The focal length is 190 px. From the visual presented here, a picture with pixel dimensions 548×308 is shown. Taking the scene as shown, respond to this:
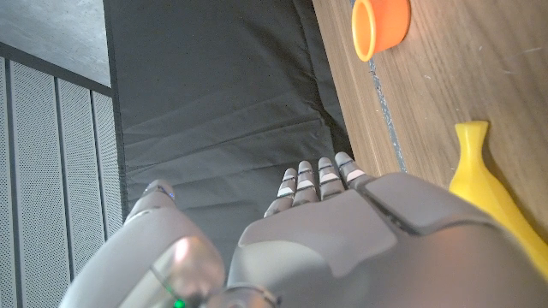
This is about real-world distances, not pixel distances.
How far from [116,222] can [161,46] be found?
3.766ft

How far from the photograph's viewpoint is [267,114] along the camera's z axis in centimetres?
61.1

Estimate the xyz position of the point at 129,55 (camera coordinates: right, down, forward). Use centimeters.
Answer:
(-56.8, -38.7, 77.1)

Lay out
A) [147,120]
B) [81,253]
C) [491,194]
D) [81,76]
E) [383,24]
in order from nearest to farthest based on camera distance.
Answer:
[491,194] → [383,24] → [147,120] → [81,253] → [81,76]

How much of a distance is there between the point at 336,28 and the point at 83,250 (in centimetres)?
175.5

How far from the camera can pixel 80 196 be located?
1.25 meters

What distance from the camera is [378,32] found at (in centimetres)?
18.9

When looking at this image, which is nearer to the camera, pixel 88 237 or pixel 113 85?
pixel 113 85

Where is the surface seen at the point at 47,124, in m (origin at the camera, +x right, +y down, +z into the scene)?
(-1.369, -0.195, 1.173)

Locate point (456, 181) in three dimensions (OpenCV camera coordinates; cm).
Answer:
(14.4, 1.6, 14.6)

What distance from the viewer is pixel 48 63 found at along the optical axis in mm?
1219

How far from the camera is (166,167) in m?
0.68

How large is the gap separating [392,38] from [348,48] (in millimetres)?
202

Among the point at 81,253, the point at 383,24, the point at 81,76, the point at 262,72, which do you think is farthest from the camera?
the point at 81,76

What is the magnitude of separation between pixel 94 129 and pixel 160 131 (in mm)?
1107

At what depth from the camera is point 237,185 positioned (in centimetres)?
61.4

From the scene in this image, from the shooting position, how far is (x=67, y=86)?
1.28 metres

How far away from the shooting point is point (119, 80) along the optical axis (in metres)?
0.77

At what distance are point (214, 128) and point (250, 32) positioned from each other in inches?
12.94

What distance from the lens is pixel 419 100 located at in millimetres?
205

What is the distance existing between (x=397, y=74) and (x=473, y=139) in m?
0.13

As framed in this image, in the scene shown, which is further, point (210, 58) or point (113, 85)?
point (113, 85)

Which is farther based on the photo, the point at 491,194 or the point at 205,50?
the point at 205,50
